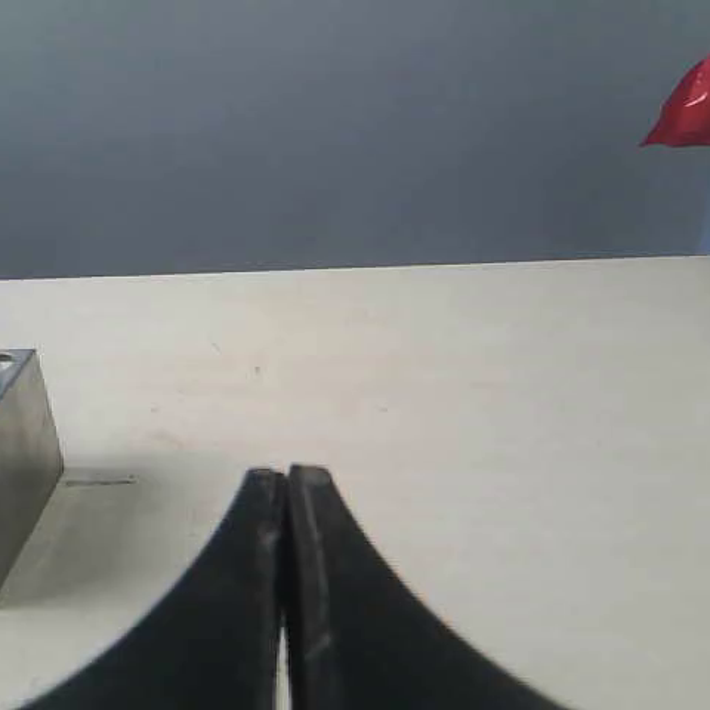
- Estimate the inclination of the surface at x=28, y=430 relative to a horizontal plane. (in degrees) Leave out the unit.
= 88
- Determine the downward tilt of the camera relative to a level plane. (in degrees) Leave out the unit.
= 30
